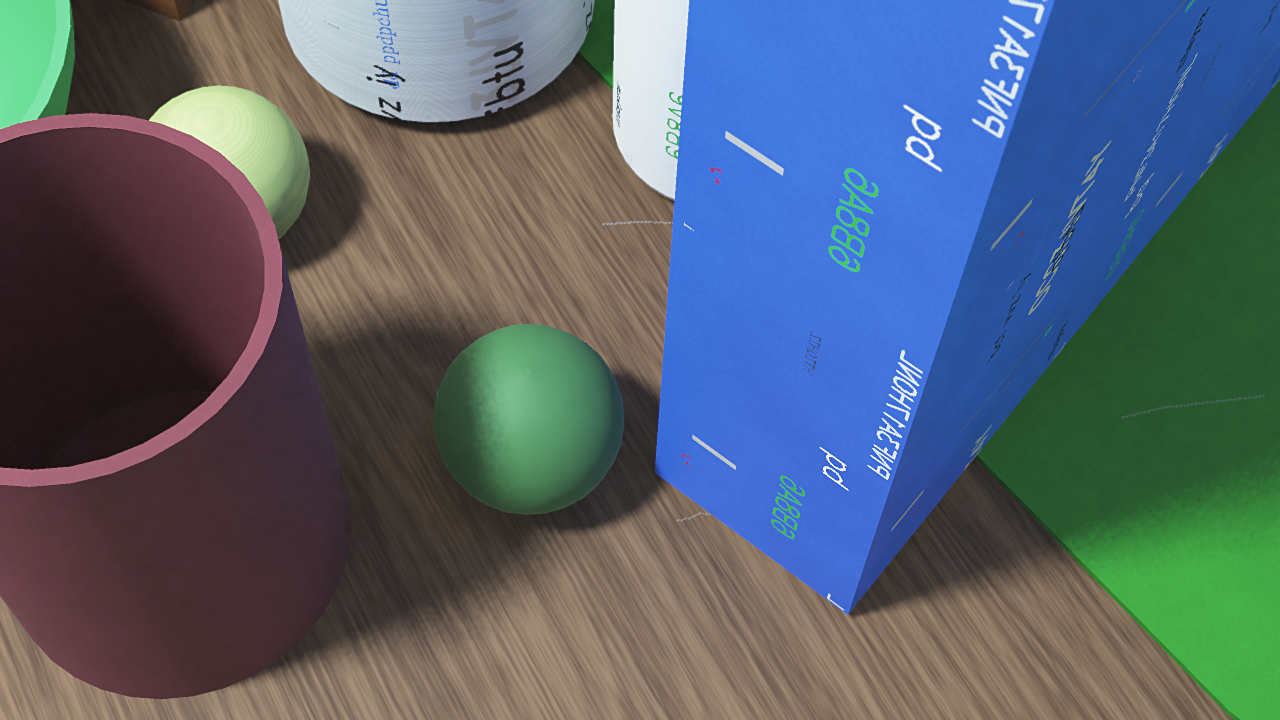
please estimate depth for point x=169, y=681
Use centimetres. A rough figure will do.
37
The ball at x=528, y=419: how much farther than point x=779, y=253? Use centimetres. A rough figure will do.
7
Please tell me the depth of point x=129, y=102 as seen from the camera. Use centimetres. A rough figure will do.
45
